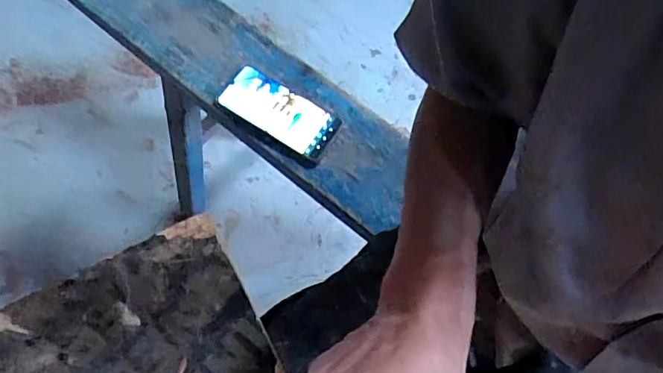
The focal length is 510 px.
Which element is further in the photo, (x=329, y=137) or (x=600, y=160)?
(x=329, y=137)

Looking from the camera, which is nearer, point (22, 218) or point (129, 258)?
point (129, 258)

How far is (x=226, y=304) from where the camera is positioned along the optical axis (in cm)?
39.0

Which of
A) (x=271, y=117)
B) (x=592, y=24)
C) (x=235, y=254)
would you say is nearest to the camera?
(x=592, y=24)

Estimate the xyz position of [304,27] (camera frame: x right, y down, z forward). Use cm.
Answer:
(-6.9, -40.3, 130.1)

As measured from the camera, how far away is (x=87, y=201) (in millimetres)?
1131

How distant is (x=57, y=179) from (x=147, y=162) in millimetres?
190

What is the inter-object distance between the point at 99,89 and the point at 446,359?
1167mm

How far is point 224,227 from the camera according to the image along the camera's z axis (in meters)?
1.13

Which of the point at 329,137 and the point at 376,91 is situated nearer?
the point at 329,137

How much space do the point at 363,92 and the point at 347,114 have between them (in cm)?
58.2

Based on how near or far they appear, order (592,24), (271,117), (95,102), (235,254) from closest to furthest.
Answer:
(592,24) → (271,117) → (235,254) → (95,102)

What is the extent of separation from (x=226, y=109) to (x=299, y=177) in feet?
0.44

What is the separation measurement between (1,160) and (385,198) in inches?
36.95

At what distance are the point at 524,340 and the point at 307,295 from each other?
25.3 centimetres

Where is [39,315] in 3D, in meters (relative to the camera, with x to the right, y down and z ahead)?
(-0.214, 0.094, 0.377)

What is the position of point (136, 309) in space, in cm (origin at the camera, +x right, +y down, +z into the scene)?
(-14.5, 9.2, 38.3)

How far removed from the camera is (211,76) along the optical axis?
720 millimetres

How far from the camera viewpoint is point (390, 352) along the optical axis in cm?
28.9

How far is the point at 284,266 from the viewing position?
1.07 metres

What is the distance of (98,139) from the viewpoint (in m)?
1.18

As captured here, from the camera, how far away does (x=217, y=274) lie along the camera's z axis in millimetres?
398

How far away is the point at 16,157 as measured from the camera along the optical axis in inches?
44.93
